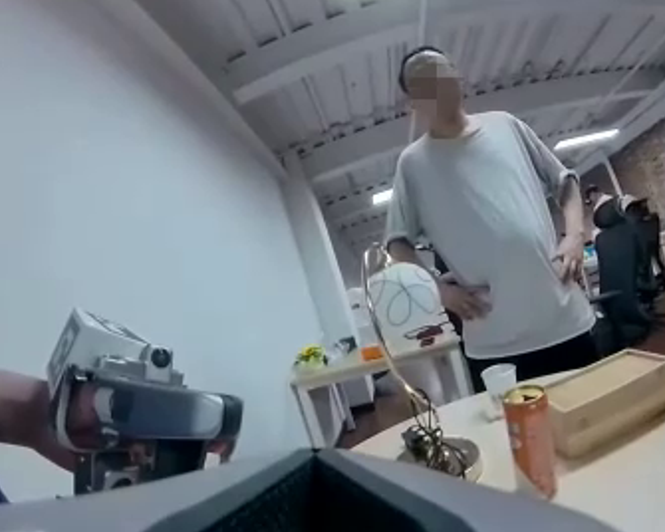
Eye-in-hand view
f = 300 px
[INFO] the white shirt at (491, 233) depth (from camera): 85.6 cm
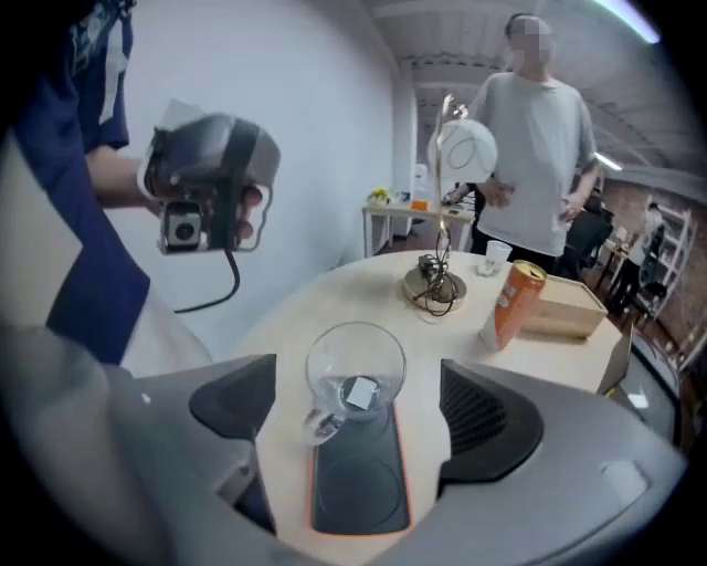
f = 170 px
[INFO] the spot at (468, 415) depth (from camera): 5.2 cm
